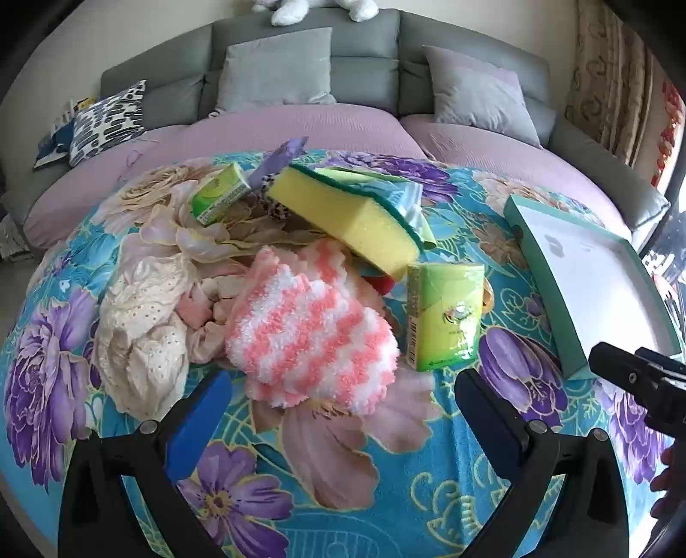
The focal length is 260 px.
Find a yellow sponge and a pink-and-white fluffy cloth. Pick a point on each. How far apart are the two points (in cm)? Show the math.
Yellow sponge: at (346, 213), depth ≈ 12.5 cm
Pink-and-white fluffy cloth: at (301, 336), depth ≈ 13.4 cm
Offset in the image plane ≈ 6.5 cm
Depth offset = 13.4 - 12.5 = 0.9 cm
Distance = sqrt(offset in the image plane^2 + depth offset^2) = sqrt(6.5^2 + 0.9^2) = 6.6 cm
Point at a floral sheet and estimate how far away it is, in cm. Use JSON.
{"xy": [311, 479], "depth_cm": 11.4}
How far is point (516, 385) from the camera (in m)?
0.15
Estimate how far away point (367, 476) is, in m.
0.12
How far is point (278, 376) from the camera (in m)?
0.13
